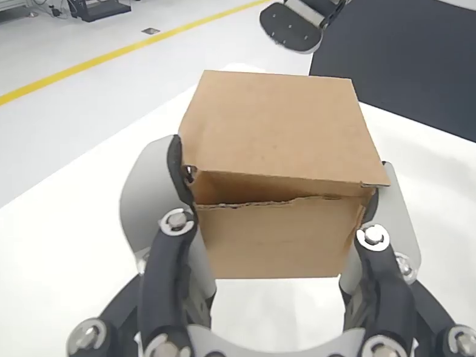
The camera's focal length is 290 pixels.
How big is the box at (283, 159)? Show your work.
True span ≈ 10.3 cm
Edge pixels: (282, 75), (285, 277)
Apparent span = √((285 − 282)² + (277 − 75)²) = 202 px
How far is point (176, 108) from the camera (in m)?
0.539
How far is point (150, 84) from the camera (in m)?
1.854
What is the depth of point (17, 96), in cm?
160.3
